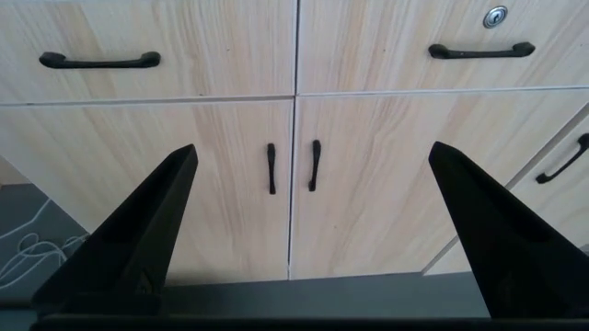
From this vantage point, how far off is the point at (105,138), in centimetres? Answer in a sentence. The point at (105,138) lies at roughly 43.2 cm from the camera.
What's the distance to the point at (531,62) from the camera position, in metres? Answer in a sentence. The point at (531,62) appears at a camera distance of 0.392 m.
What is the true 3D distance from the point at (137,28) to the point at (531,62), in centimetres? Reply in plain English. Straight-line distance, the point at (137,28) to the point at (531,62): 48.0 cm.
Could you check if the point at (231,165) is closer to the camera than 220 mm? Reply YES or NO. NO
